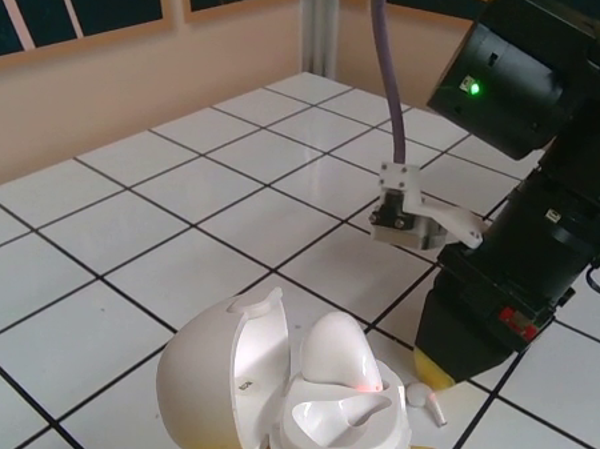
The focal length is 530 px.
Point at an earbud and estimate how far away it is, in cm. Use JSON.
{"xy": [338, 356], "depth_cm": 8.8}
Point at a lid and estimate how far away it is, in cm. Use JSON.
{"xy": [223, 376], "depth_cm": 8.0}
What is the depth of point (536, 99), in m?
0.246
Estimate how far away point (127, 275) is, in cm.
43.1
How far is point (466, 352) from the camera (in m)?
0.311
